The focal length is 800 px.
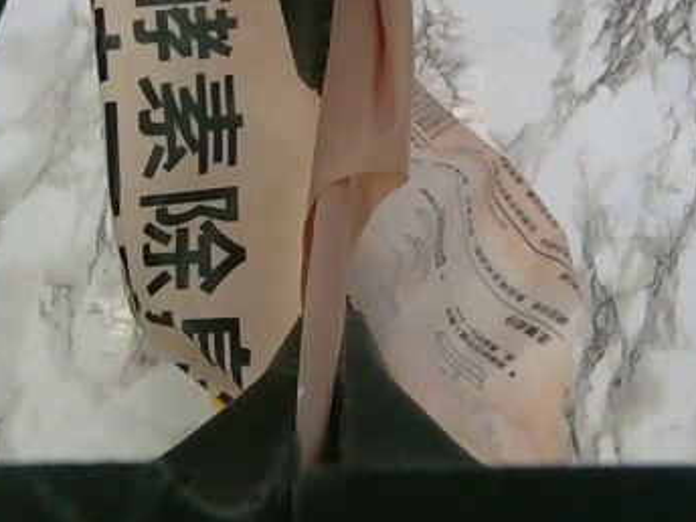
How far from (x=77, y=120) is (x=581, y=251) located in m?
0.240

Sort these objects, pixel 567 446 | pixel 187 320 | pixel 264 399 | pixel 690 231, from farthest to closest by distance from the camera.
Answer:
1. pixel 690 231
2. pixel 567 446
3. pixel 187 320
4. pixel 264 399

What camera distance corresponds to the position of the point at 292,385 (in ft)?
0.353

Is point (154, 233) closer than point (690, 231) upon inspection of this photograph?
Yes

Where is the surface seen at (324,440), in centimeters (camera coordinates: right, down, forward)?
(-0.3, 2.0, 9.1)

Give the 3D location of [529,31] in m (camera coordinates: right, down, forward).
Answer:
(0.089, -0.113, 0.384)

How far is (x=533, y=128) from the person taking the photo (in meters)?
0.373

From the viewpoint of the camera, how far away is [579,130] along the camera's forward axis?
37.3 centimetres

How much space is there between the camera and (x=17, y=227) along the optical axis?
35.6 centimetres

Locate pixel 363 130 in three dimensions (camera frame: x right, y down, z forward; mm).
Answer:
(2, -18, 109)

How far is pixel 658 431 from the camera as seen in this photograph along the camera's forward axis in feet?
1.128

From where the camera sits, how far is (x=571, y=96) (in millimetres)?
377

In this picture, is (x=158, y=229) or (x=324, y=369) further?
(x=158, y=229)

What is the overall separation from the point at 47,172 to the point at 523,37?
9.21 inches

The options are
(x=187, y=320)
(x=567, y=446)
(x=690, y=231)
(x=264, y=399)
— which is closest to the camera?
(x=264, y=399)

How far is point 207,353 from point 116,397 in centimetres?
18.9

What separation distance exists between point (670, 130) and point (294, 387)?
32.3cm

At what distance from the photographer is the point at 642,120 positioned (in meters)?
0.376

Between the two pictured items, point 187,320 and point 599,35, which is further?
point 599,35

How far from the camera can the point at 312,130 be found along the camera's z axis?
17.1cm

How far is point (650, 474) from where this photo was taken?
34 mm
